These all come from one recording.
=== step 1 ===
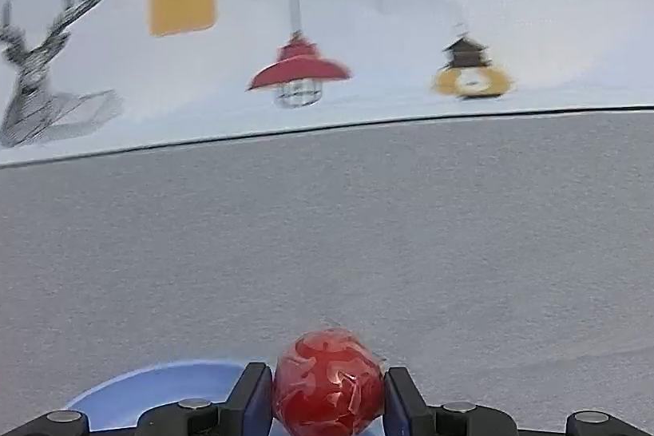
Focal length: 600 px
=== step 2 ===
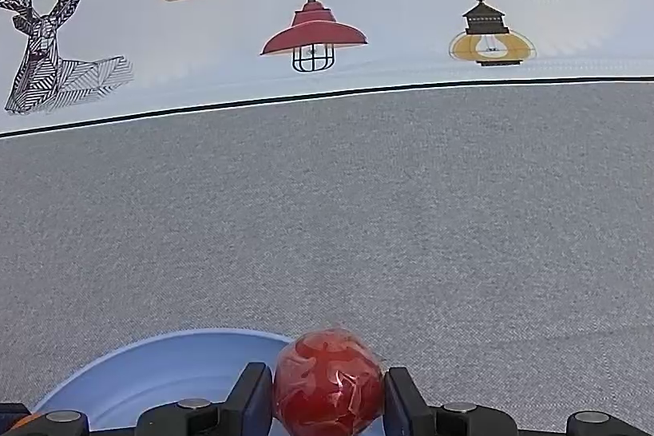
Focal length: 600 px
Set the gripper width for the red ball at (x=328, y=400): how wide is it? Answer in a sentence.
To grasp the red ball at (x=328, y=400), the gripper must open about 28 mm.
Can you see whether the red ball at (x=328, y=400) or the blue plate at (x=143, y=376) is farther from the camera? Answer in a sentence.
In terms of distance to the camera, between the red ball at (x=328, y=400) and the blue plate at (x=143, y=376) the larger belongs to the blue plate.
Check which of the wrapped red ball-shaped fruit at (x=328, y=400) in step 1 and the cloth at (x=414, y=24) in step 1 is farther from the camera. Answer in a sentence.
In terms of distance to the camera, between the wrapped red ball-shaped fruit at (x=328, y=400) in step 1 and the cloth at (x=414, y=24) in step 1 the larger belongs to the cloth.
